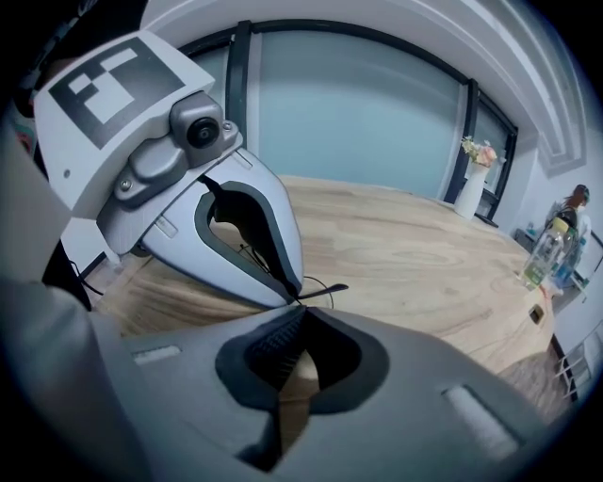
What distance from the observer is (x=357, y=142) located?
0.82 metres

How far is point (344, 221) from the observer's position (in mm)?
273

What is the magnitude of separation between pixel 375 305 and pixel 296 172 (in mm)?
1002

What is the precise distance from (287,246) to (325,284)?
0.202 ft

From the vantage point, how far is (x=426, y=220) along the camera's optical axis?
0.32 metres

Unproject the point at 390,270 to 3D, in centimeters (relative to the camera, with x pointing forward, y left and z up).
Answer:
(16.8, -11.2, -4.1)

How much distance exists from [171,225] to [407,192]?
0.87 meters

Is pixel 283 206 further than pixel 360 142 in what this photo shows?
No

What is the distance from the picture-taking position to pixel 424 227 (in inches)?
11.32

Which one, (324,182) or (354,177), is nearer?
(324,182)

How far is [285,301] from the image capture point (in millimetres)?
116

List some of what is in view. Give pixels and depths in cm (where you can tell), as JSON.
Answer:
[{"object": "clear bottle", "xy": [539, 260]}, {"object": "glasses", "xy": [327, 288]}, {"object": "light wooden counter", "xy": [424, 253], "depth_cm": 20.0}]

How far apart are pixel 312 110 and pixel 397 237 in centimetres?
95.3

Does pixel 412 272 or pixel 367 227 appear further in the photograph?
pixel 367 227

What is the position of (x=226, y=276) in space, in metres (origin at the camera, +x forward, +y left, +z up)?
(0.098, 0.058, -0.028)

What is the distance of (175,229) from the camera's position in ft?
0.28

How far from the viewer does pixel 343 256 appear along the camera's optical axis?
0.19 metres

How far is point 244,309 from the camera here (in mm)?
114
